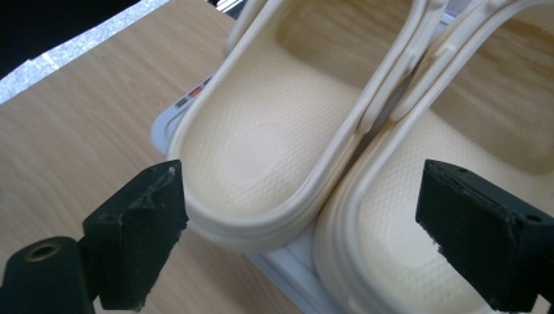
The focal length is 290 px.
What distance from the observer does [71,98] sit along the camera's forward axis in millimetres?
405

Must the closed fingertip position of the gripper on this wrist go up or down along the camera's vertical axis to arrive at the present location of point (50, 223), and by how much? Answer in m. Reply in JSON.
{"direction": "down", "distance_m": 0.072}

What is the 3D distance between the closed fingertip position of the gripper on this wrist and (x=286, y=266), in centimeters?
6.9

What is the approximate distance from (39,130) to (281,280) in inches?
14.77

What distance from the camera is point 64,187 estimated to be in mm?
349

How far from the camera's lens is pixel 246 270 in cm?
31.6

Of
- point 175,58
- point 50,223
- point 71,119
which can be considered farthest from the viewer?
point 175,58

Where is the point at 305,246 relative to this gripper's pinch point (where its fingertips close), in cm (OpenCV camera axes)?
(0.7, 4.3, 4.6)

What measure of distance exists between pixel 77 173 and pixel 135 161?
7.1 centimetres

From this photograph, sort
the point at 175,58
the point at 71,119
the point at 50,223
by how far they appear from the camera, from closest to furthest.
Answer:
the point at 50,223 < the point at 71,119 < the point at 175,58

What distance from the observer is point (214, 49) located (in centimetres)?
45.3

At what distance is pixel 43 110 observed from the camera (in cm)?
39.5

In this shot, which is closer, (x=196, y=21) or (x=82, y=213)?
(x=82, y=213)

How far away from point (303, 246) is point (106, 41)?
0.47 m

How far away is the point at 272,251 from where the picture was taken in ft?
0.52

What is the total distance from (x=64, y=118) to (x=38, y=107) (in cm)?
4.5

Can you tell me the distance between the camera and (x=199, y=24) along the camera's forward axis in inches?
18.70

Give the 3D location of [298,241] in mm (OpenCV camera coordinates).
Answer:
(12, 47, 159)

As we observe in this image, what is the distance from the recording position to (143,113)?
1.306 feet

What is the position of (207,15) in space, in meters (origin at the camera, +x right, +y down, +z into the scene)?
(-0.119, -0.243, 0.485)

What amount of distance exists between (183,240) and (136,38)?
0.34 m

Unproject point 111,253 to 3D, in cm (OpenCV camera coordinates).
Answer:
(-3.6, 2.1, 6.2)

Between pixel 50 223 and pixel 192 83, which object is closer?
pixel 50 223

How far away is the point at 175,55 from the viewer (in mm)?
444
